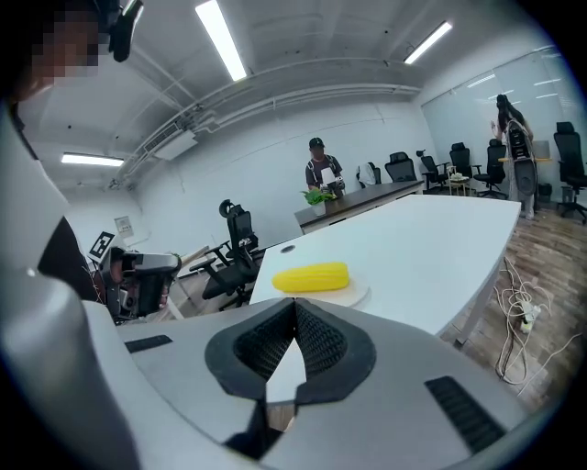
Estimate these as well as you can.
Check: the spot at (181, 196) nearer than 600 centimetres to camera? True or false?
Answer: true
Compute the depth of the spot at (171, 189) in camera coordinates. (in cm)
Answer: 281.3 centimetres
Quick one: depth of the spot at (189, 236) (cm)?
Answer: 303.0 centimetres
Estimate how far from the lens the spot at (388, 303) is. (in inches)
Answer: 7.4 inches
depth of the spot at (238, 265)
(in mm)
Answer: 1210 millimetres
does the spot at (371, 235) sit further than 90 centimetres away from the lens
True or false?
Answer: false
